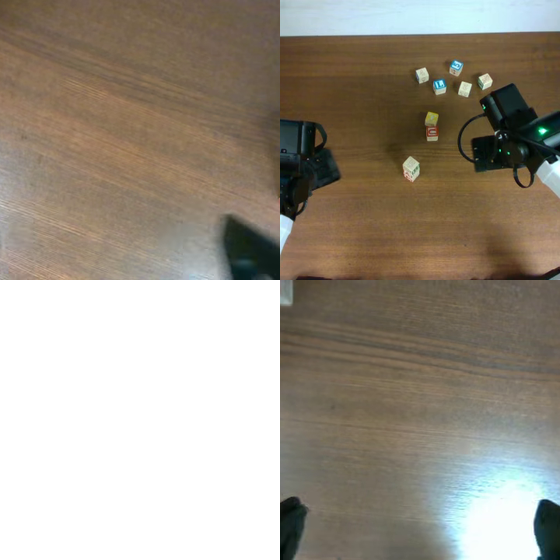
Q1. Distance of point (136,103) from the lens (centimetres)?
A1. 29.9 cm

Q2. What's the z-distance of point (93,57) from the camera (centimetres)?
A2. 29.5 cm

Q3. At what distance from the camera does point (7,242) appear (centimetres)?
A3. 27.8 cm

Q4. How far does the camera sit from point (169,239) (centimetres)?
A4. 29.8 cm

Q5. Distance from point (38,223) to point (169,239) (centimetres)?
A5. 15.4 cm

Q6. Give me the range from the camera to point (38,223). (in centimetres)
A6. 28.3 cm

